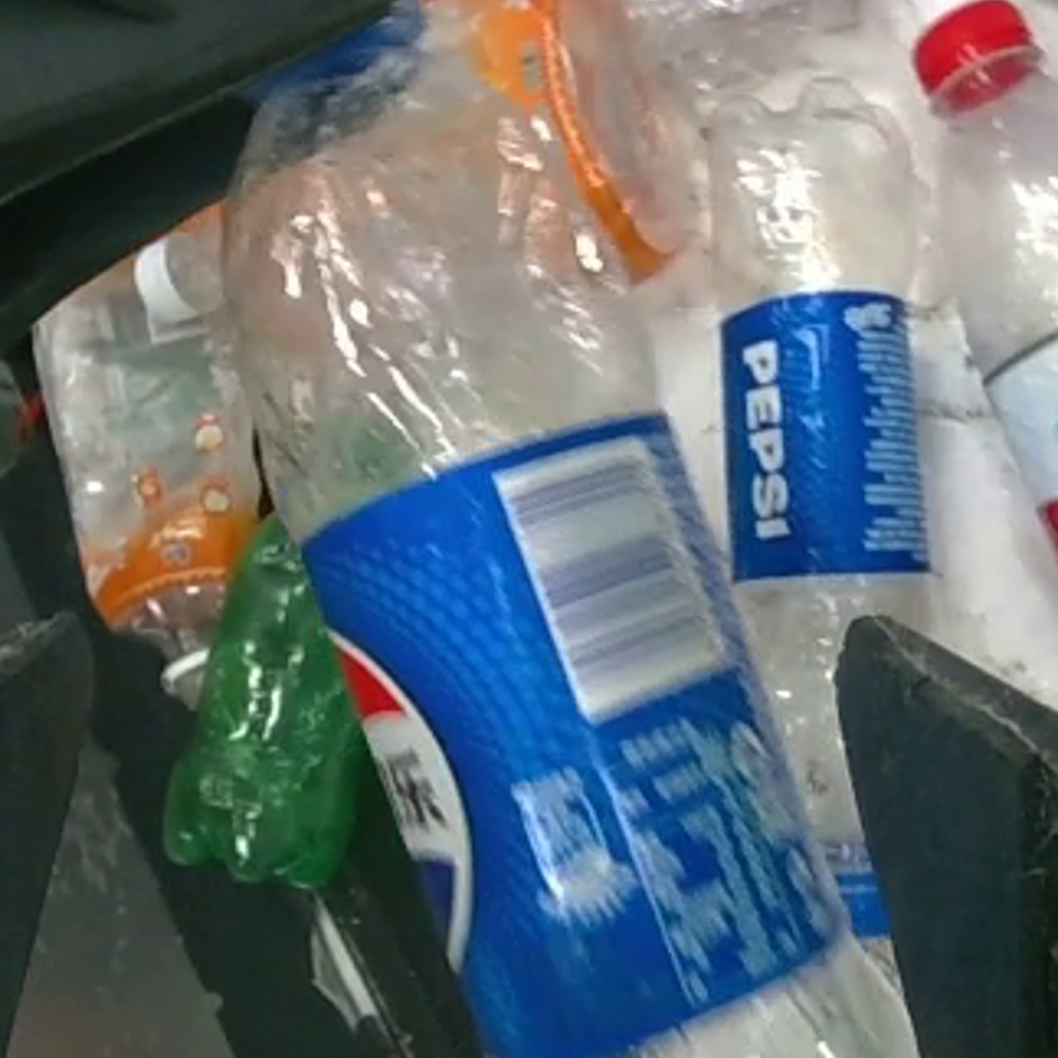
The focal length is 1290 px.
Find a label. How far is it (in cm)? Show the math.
Location: (574, 745)
Opposite edges: (477, 463), (677, 1024)
Size in the image = √((677 − 477)² + (1024 − 463)²) = 596 px
Actual size ≈ 7.3 cm
Distance from the camera = focal length × actual size ÷ size in the image = 1290 × 7.3 ÷ 596 = 15.8 cm
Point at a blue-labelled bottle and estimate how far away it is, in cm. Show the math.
Location: (813, 224)
Opposite edges: (728, 510), (921, 506)
Size in the image = √((921 − 728)² + (510 − 506)²) = 193 px
Actual size ≈ 5.2 cm
Distance from the camera = focal length × actual size ÷ size in the image = 1290 × 5.2 ÷ 193 = 34.8 cm
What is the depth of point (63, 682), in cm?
14.1
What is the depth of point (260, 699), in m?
0.42
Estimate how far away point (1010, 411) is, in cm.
33.3
